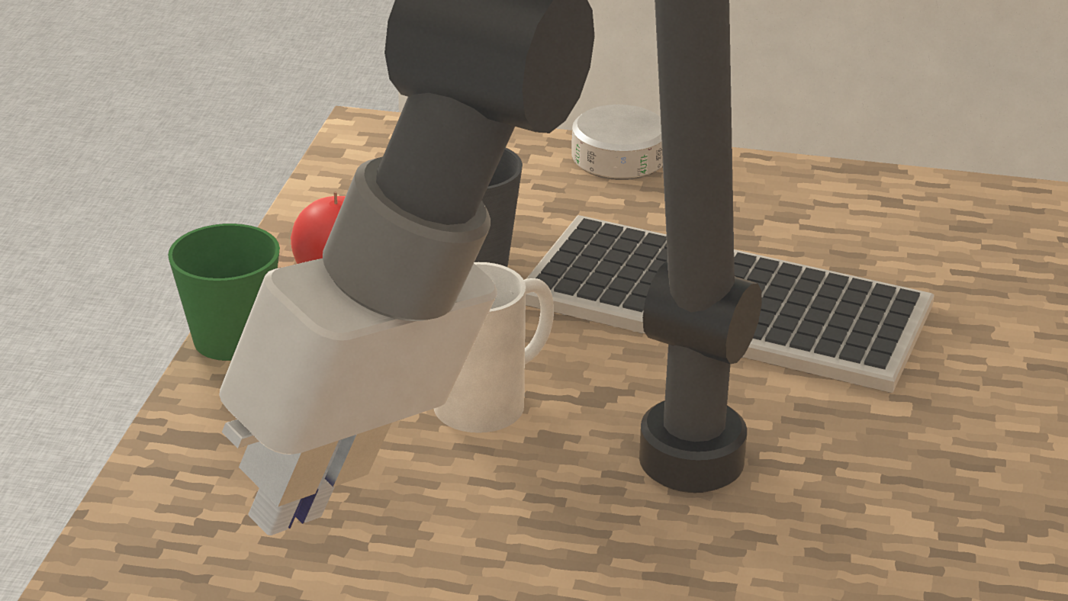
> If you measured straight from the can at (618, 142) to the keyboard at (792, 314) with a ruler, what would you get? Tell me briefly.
Best guess: 0.27 m.
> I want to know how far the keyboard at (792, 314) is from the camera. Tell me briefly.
Estimated at 1.45 m.
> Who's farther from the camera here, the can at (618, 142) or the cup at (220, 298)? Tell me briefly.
The can is deeper.
